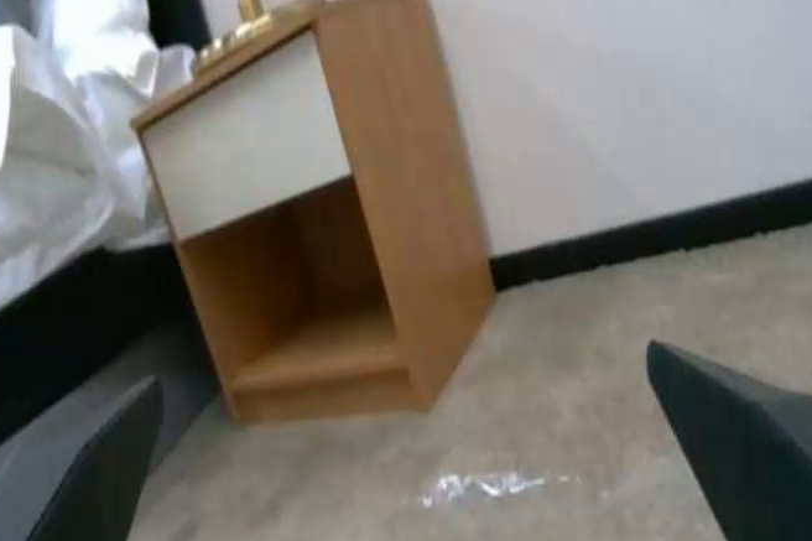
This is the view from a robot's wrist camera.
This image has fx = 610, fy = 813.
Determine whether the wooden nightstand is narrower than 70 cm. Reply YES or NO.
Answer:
YES.
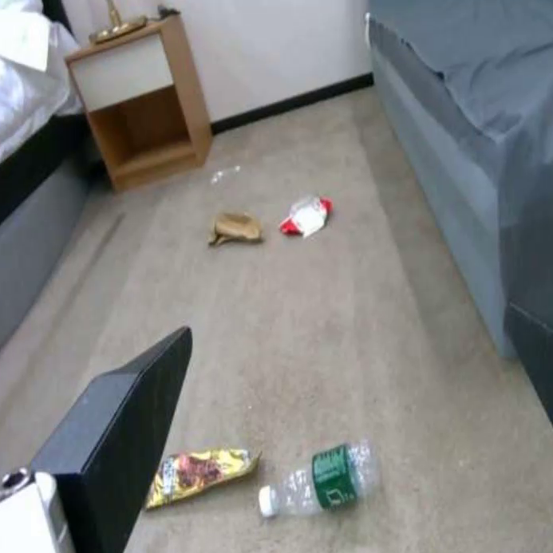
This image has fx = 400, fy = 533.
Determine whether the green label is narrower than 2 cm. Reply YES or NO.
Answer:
NO.
